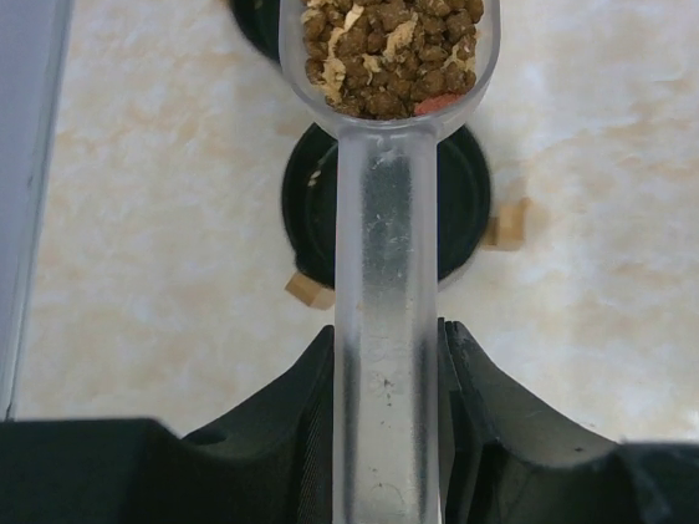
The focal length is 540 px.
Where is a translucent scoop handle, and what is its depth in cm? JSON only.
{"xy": [387, 159], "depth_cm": 13.0}
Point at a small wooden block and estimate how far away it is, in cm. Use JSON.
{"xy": [306, 290], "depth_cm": 32.6}
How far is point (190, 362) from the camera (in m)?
0.382
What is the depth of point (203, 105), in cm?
40.6
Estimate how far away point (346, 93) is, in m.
0.134
